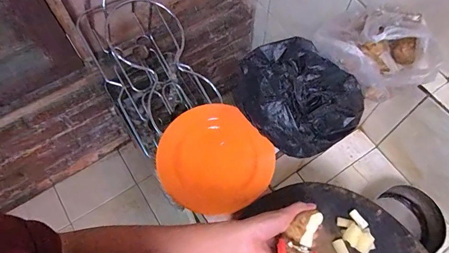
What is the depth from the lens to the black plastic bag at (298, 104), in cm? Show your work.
Edge pixels: (252, 50), (341, 139)
Actual size across the line of sight ~ 23.6 cm
Size in pixels = sqrt((341 - 252)**2 + (139 - 50)**2) = 126 px
Focal length ~ 340 px
Depth = focal length * actual size / size in pixels = 340 * 23.6 / 126 = 63.7 cm
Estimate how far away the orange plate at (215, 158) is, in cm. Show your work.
Edge pixels: (155, 158), (275, 158)
Actual size across the line of sight ~ 22.6 cm
Size in pixels = 275 - 155 = 120 px
Depth = focal length * actual size / size in pixels = 340 * 22.6 / 120 = 64.0 cm
